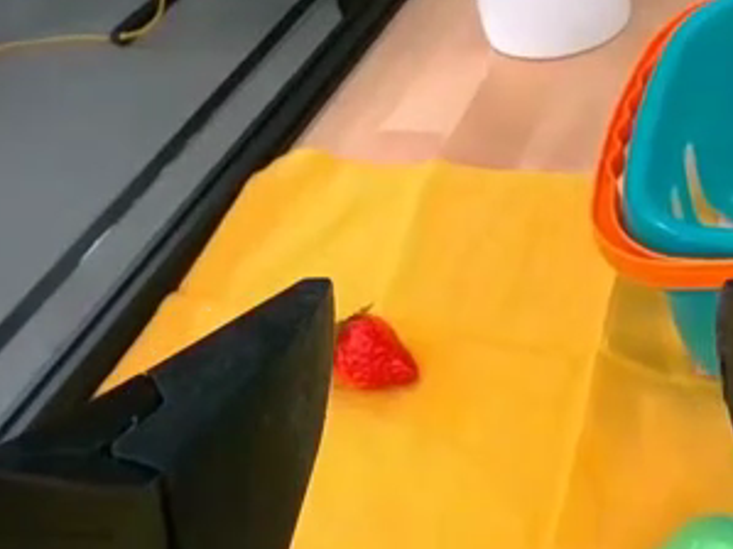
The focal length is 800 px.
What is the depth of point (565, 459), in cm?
27.7
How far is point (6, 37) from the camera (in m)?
2.943
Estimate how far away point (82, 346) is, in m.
0.359
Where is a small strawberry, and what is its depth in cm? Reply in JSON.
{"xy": [371, 363], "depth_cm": 31.1}
